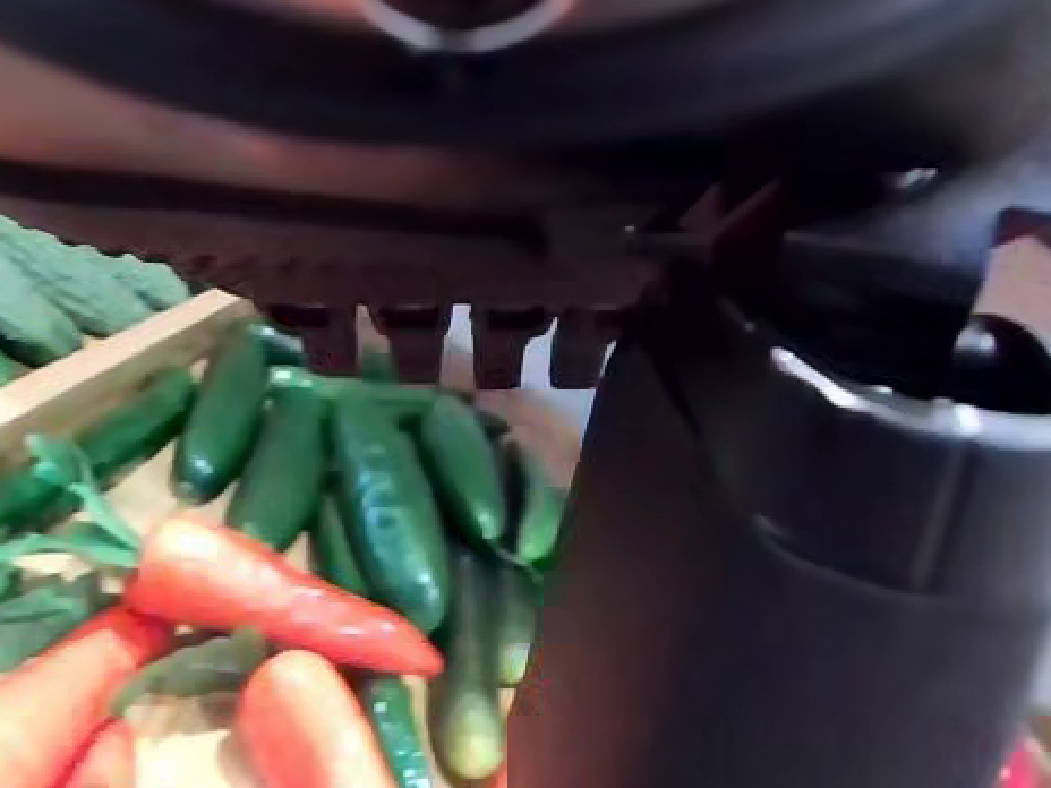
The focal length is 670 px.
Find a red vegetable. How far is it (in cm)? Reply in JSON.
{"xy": [204, 576], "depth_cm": 26.4}
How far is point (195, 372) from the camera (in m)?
0.398
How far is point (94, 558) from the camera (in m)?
0.273
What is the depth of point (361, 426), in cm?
40.3
